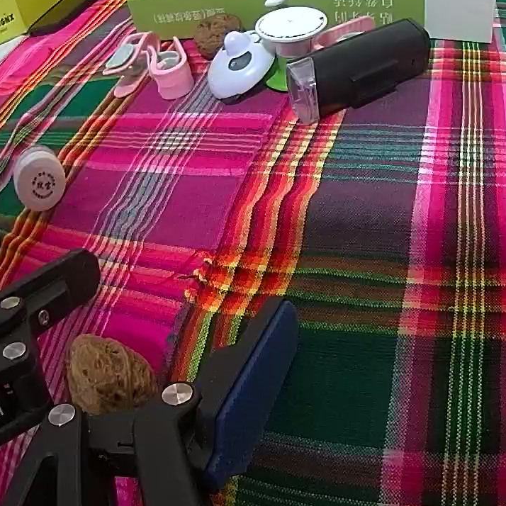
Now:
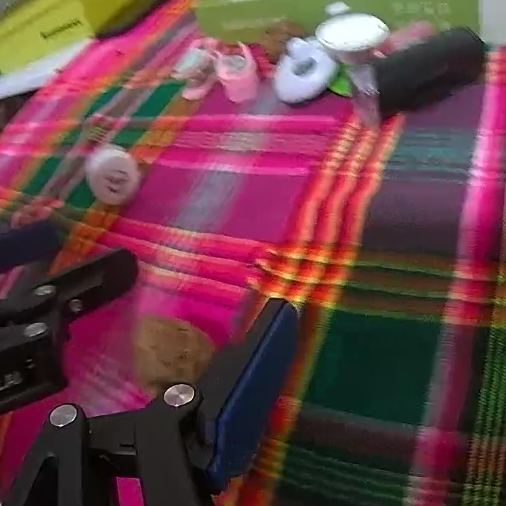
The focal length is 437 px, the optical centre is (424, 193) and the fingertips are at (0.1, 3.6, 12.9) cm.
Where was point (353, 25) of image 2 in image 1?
[294, 16]
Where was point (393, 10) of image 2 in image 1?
[335, 2]
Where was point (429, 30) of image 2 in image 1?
[372, 24]
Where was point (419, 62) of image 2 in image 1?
[361, 55]
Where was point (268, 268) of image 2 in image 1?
[205, 279]
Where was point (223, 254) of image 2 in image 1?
[157, 264]
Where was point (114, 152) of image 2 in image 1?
[40, 154]
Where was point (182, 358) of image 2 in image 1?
[117, 383]
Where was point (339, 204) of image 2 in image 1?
[279, 206]
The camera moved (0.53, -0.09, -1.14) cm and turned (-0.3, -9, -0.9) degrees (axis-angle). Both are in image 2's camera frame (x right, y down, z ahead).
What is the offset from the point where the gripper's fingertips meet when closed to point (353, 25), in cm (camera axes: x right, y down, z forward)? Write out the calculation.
Same point in image 1: (294, 16)
Lens distortion: too large to triangulate
Estimated depth: about 20.8 cm
Right of the camera: about -3.6 cm
Down from the camera: about -8.5 cm
Offset = (right, down, depth) - fingertips = (-3.6, -8.5, 20.8) - (0.1, 3.6, 12.9) = (-3.7, -12.1, 7.9) cm
Between the fingers? no
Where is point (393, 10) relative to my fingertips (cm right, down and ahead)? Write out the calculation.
Same point in image 1: (335, 2)
Lens distortion: too large to triangulate
Estimated depth: about 23.6 cm
Right of the camera: about -1.8 cm
Down from the camera: about -10.5 cm
Offset = (right, down, depth) - fingertips = (-1.8, -10.5, 23.6) - (0.1, 3.6, 12.9) = (-1.9, -14.1, 10.7) cm
Between the fingers? no
